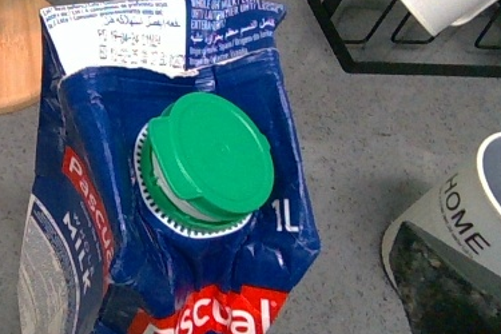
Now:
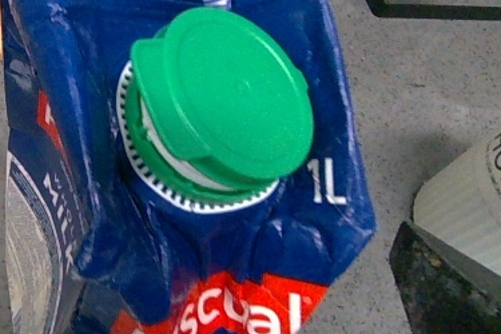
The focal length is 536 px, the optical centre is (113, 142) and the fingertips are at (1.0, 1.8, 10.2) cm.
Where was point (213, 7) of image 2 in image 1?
[202, 90]
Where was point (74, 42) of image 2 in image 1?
[106, 117]
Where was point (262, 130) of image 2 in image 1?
[237, 178]
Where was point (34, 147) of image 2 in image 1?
[56, 191]
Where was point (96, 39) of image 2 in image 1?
[120, 114]
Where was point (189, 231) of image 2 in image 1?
[186, 252]
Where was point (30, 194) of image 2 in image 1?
[49, 230]
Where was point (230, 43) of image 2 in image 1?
[215, 117]
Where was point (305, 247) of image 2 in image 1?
[271, 264]
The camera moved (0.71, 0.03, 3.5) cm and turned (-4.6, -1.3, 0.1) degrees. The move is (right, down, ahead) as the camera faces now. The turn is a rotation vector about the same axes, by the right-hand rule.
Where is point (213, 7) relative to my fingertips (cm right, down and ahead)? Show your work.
Match in image 1: (202, 90)
Lens distortion: small
Without the rotation = (202, 90) rotated by (4.6, 1.3, -0.1) degrees = (215, 46)
Shift in y = 46 - 7 = 39 px
Pixels from centre = 46 - 142 = -96 px
Depth = (focal length * move down - pixels from centre * move ahead) / shift = (536 * 0.03 - (-96) * 3.5) / 39 = (16.08 - (-336)) / 39 = 352.08 / 39 = 9.0 cm
Right of the camera = (x - centre x) * depth / focal length = (213 - 113) * 9.0 / 536 = 1.7 cm
Down from the camera = (y - centre y) * depth / focal length = (7 - 142) * 9.0 / 536 = -2.3 cm
From the fingertips = (right, down, depth) - fingertips = (1.7, -2.3, 9.0) - (1.0, 1.8, 10.2) = (0.7, -4.1, -1.2) cm
Between the fingers? no
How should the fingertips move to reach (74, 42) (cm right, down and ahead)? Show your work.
Match in image 1: (106, 117)
Lens distortion: small
Without the rotation = (106, 117) rotated by (4.6, 1.3, -0.1) degrees = (118, 74)
Shift in x = 118 - 74 = 44 px
Pixels from centre = 118 - 113 = 5 px
Depth = (focal length * move right - pixels from centre * move ahead) / shift = (536 * 0.71 - 5 * 3.5) / 44 = (380.56 - 17.5) / 44 = 363.06 / 44 = 8.3 cm
Right of the camera = (x - centre x) * depth / focal length = (74 - 113) * 8.3 / 536 = -0.6 cm
Down from the camera = (y - centre y) * depth / focal length = (42 - 142) * 8.3 / 536 = -1.5 cm
From the fingertips = (right, down, depth) - fingertips = (-0.6, -1.5, 8.3) - (1.0, 1.8, 10.2) = (-1.6, -3.3, -1.9) cm
Between the fingers? no
